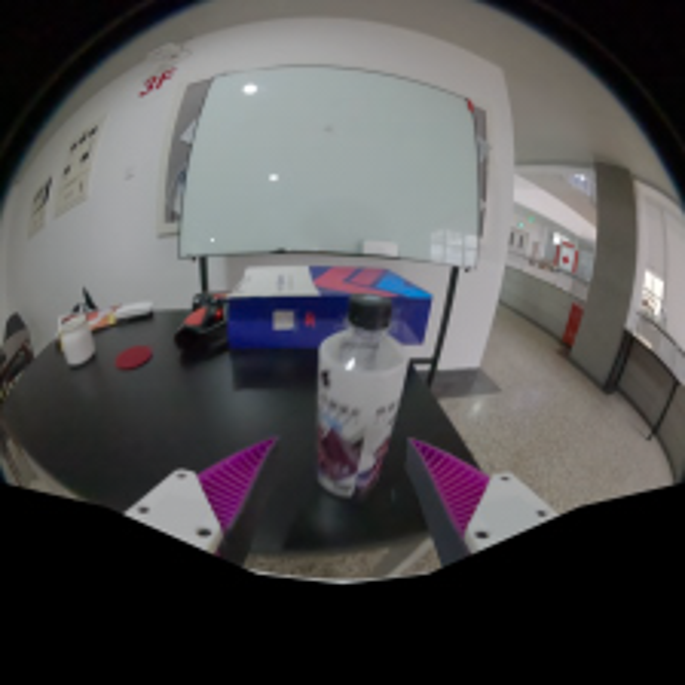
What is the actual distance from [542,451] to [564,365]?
5.925 feet

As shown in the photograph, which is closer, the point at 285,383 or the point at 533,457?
the point at 285,383

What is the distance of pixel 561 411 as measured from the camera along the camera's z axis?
5.146 feet

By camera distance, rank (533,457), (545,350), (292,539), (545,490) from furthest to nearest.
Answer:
(545,350) > (533,457) > (545,490) > (292,539)

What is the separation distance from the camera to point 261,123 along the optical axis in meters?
0.716

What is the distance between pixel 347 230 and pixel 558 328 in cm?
408.9

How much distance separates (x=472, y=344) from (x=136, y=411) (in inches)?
76.10

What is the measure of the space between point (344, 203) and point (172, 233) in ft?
3.254

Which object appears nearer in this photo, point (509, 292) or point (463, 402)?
point (463, 402)

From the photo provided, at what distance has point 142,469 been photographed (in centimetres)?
21.0

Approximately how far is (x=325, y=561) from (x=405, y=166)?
1524 mm

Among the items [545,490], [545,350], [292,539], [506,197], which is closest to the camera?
[292,539]

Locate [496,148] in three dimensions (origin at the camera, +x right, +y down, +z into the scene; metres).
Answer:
(0.993, -1.247, 1.139)

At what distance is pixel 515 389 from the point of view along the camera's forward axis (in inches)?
72.76

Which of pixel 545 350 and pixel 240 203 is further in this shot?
pixel 545 350

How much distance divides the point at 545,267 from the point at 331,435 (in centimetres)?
534.6

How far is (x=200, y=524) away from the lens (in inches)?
2.49

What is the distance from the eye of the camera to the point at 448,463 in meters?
0.121

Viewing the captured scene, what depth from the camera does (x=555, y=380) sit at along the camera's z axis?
200.8cm

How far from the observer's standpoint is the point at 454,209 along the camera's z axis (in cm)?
94.6

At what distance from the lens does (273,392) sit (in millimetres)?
381

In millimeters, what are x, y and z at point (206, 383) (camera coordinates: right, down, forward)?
(-214, 66, 378)

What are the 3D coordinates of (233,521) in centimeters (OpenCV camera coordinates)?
(-4.0, 6.6, 7.5)
